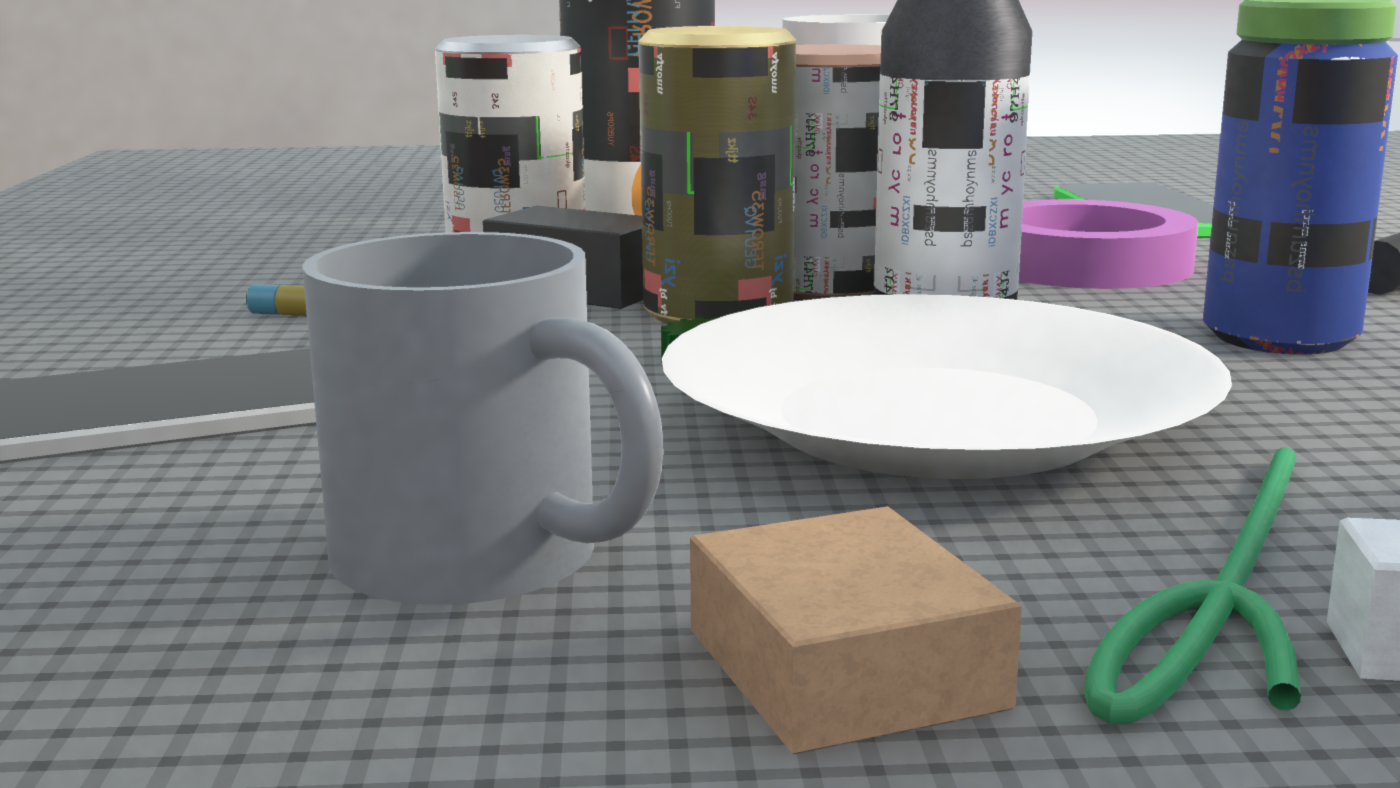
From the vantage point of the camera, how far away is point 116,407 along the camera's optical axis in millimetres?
506

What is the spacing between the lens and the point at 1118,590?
0.38 metres

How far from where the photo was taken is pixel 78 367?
0.58m

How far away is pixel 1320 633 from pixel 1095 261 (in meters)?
0.36

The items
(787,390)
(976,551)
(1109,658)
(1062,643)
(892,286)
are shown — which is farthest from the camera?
(892,286)

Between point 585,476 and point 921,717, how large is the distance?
0.12m

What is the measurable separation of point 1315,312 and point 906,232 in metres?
0.16

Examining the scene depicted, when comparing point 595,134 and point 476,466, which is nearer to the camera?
point 476,466

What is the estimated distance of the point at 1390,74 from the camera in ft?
1.83

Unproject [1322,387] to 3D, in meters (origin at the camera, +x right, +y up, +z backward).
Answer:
(0.228, 0.002, -0.545)

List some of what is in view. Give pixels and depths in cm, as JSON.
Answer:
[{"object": "jar", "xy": [1300, 173], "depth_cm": 56.3}]

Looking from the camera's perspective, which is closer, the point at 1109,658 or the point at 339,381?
the point at 1109,658

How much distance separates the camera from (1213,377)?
483 millimetres

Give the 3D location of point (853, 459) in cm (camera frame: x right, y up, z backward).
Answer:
(4.7, -2.0, -45.5)

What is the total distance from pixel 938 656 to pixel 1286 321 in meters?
0.33

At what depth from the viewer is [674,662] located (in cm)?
34.3

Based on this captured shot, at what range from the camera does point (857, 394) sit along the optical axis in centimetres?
52.8

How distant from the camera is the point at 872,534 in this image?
0.35 m
